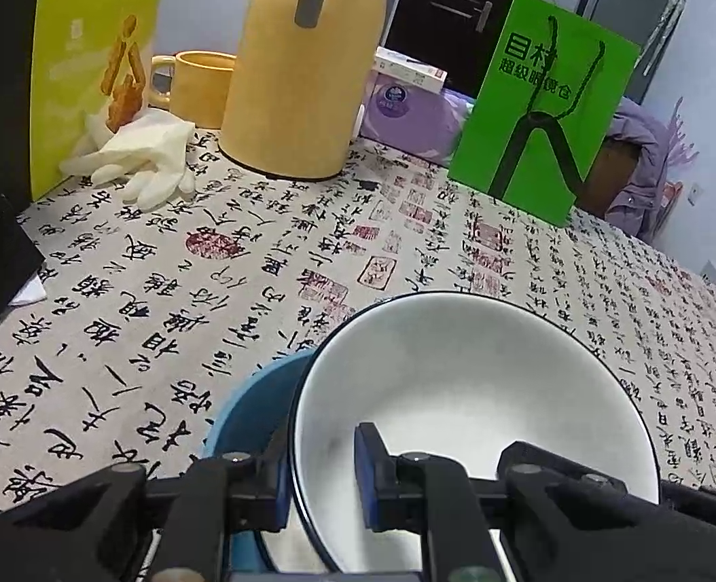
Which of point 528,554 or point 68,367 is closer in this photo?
point 528,554

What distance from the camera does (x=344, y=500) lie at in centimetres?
13.9

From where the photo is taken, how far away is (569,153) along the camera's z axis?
0.610 meters

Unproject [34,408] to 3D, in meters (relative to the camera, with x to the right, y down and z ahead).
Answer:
(-0.167, 0.060, 0.220)

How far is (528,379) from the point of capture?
0.175m

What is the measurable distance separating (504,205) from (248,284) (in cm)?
41.8

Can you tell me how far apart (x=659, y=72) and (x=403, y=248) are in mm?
3026

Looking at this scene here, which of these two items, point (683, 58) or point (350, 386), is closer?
point (350, 386)

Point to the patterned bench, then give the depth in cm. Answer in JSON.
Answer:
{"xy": [399, 238], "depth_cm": 47.4}

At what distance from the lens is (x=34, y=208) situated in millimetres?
350

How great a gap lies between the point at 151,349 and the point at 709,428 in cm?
48.5

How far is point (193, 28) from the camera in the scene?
105.14 inches

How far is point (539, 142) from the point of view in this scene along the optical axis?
0.615 m

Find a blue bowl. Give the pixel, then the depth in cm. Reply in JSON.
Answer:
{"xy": [256, 401], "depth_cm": 19.0}

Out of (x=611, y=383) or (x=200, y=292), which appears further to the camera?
(x=200, y=292)

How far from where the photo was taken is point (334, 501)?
135 mm

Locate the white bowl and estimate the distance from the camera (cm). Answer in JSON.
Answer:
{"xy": [473, 380], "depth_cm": 17.9}

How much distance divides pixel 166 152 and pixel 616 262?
57.4cm

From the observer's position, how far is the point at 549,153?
617mm

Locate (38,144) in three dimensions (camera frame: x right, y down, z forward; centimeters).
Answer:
(-25.2, -12.0, 33.5)
